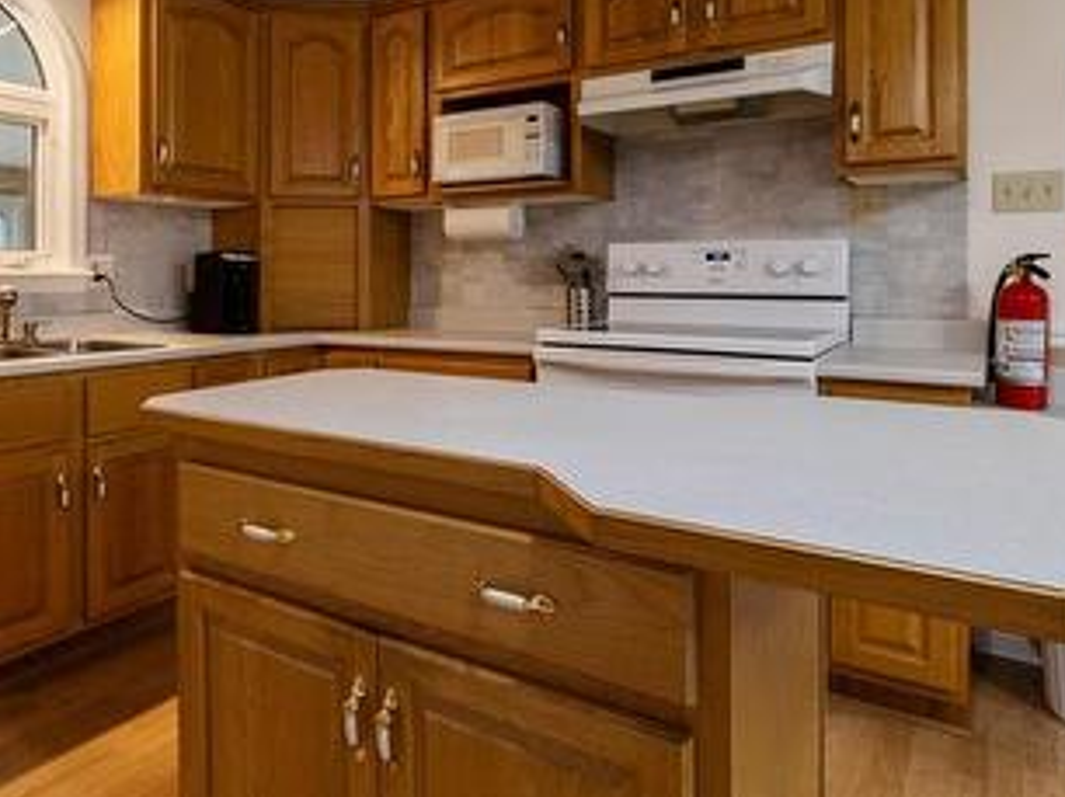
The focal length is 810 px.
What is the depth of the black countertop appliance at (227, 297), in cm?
314.5
